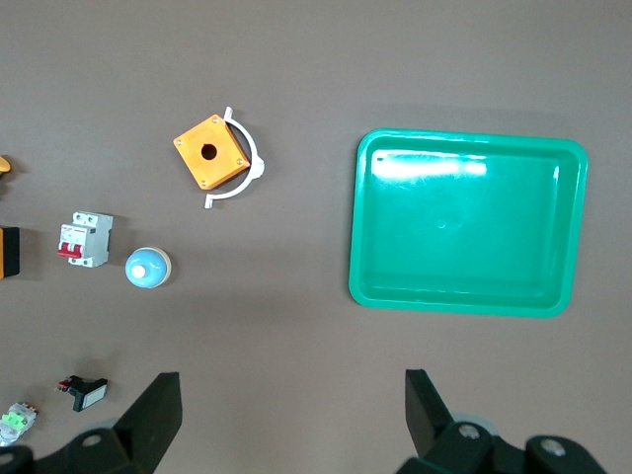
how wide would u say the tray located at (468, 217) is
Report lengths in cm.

approx. 33.1 cm

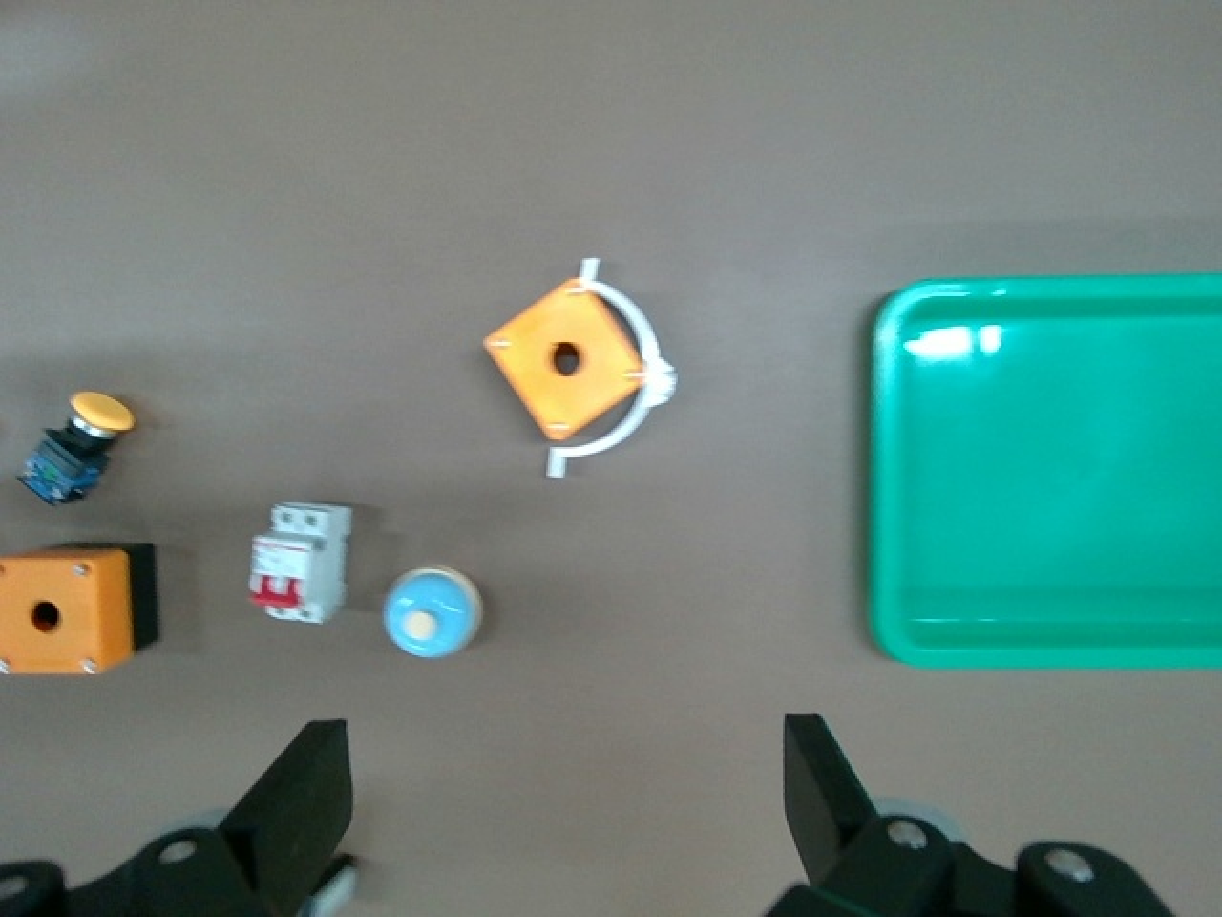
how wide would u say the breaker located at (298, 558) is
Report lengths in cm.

approx. 6.5 cm

